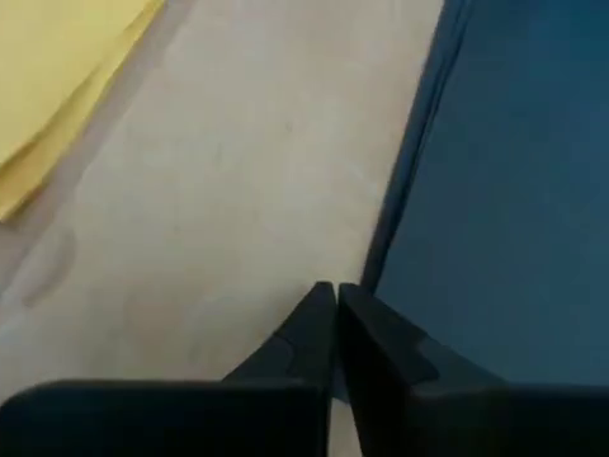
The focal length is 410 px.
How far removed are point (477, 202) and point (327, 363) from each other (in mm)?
105

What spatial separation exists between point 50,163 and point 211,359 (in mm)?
65

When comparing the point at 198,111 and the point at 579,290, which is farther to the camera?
the point at 579,290

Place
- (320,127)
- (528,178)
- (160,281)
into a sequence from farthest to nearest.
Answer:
(528,178), (320,127), (160,281)

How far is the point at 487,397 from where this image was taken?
0.04 metres

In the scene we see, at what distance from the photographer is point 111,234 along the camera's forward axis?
10.3 cm

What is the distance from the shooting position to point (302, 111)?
135 mm

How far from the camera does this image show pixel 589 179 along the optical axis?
16.8cm

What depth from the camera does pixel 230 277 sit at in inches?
4.42

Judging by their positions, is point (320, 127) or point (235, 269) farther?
point (320, 127)

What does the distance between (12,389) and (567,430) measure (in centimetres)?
10.3

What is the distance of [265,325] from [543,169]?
4.86 inches

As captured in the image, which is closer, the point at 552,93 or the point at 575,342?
the point at 575,342

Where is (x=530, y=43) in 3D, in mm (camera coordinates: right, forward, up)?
(94, 174, 77)

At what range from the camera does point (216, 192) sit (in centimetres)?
11.7

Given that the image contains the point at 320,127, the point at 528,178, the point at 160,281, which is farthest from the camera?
the point at 528,178

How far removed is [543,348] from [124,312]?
13.7 centimetres

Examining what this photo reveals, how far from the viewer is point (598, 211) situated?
166mm

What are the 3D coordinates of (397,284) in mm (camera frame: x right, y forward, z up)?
(29, 129, -18)

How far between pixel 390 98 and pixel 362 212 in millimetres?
47

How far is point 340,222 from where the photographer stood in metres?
0.13

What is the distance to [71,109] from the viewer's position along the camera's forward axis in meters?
0.11

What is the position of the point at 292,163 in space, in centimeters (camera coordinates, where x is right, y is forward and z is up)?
(-0.4, 12.9, 2.0)
